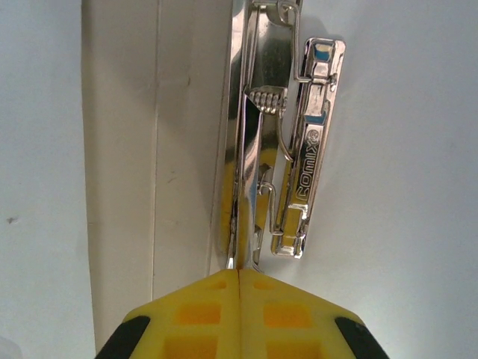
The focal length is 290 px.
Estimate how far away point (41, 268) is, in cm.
10.5
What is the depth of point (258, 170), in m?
0.087
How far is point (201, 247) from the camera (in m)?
0.103
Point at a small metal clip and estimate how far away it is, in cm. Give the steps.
Location: (264, 34)
Opposite edges: (226, 130), (326, 139)
Apparent size = √((326 − 226)² + (139 − 130)²) = 100 px
Physical size ≈ 3.0 cm
Depth = focal length × physical size ÷ apparent size = 290 × 3.0 ÷ 100 = 8.7 cm
